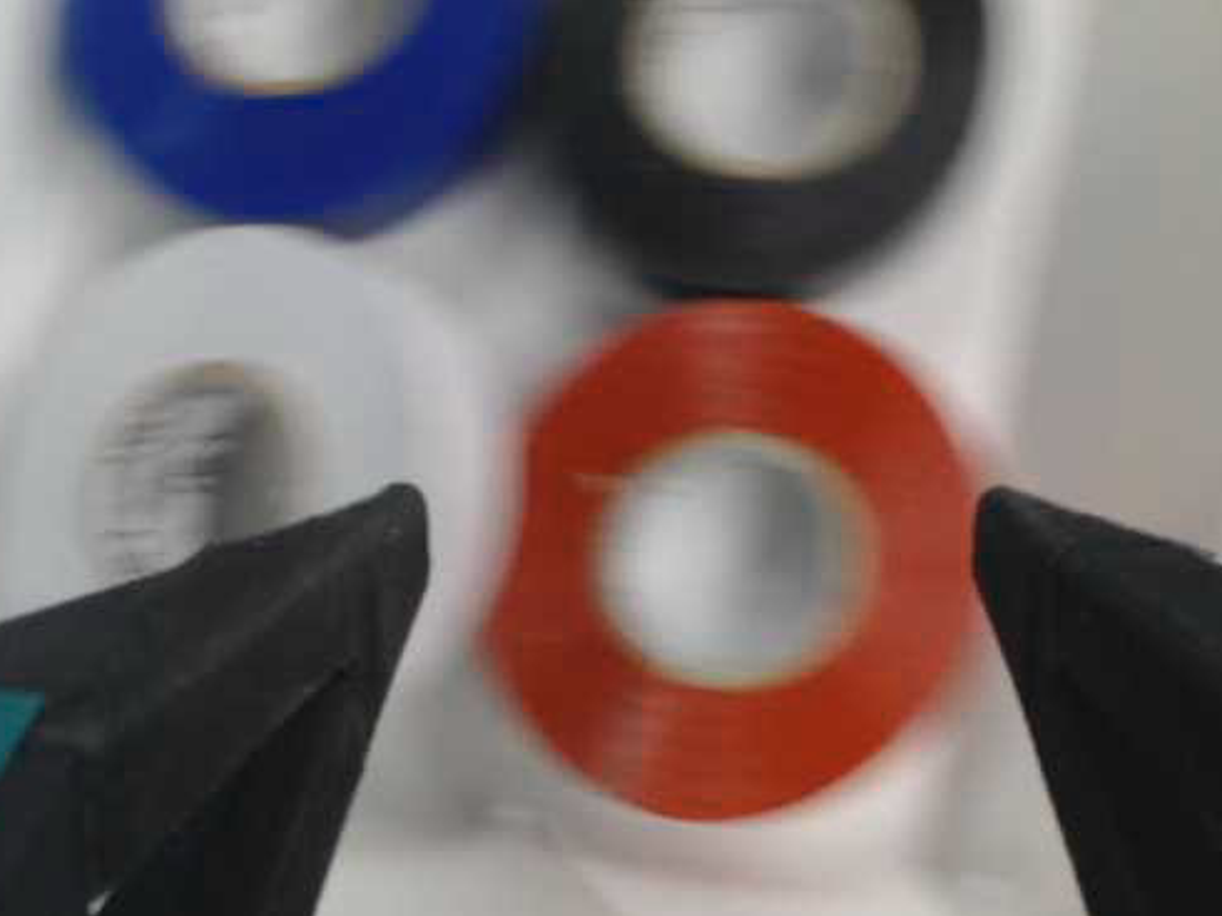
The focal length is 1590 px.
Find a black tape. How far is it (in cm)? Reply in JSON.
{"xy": [713, 230], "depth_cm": 22.5}
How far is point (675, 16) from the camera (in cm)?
23.4
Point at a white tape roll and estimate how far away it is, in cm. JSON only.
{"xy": [242, 384], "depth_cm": 24.5}
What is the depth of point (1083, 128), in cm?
24.1
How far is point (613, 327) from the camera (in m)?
0.244
